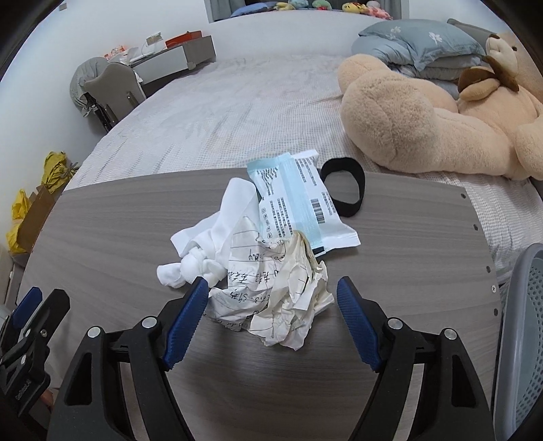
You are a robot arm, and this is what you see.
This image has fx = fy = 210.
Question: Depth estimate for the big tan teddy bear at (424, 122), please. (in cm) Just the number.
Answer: 21.1

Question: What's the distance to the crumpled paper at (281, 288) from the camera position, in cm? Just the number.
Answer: 10.4

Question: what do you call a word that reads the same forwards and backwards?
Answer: a palindrome

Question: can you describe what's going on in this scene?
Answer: a gripper with black beaded-looking fingers is reaching over a dark tabletop with some crumpled and printed litter on it. behind the table is a bed with a pale cover, a pillow and a large plush toy.

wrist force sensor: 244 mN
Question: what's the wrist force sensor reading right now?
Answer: the wrist force sensor reads 244 mN.

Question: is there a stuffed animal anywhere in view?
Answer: yes, there's a big plush bear lying on the bed.

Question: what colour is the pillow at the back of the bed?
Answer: greyish blue

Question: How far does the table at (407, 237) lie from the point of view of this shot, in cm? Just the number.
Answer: 15.7

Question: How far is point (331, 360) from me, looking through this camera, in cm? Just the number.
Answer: 11.5

